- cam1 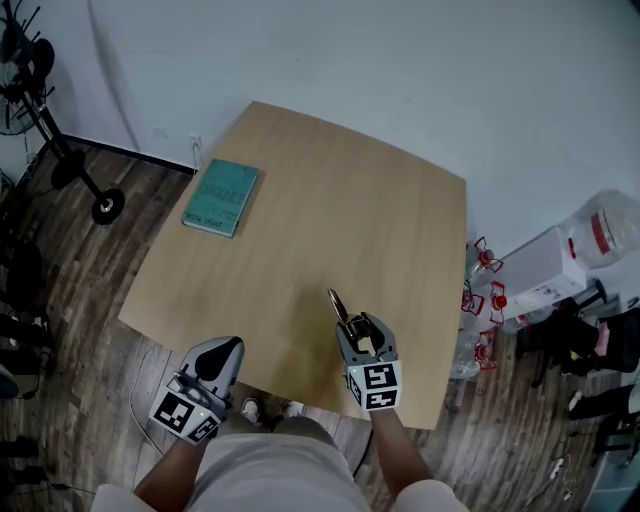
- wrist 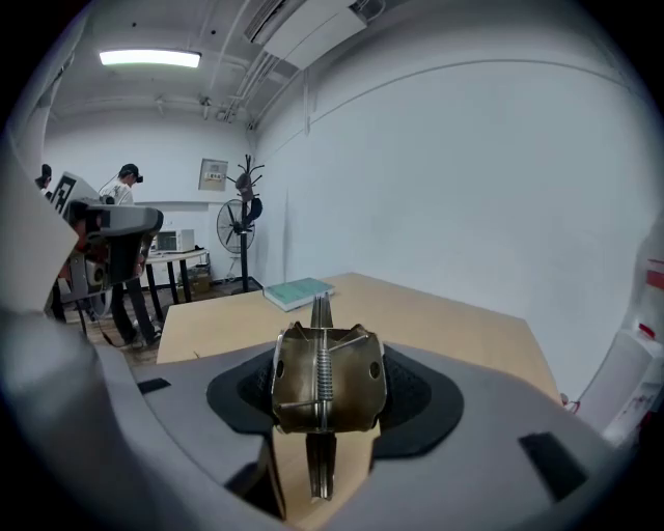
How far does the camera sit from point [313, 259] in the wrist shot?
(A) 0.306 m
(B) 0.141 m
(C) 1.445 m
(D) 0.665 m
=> C
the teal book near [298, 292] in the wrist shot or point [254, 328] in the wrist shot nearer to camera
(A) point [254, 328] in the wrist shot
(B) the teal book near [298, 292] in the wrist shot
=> A
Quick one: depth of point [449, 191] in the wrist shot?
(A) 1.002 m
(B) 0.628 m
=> B
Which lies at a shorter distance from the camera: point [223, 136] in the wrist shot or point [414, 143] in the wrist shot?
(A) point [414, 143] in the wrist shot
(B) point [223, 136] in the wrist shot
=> A
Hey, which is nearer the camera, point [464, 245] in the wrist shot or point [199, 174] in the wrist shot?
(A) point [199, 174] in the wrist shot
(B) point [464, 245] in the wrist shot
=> B
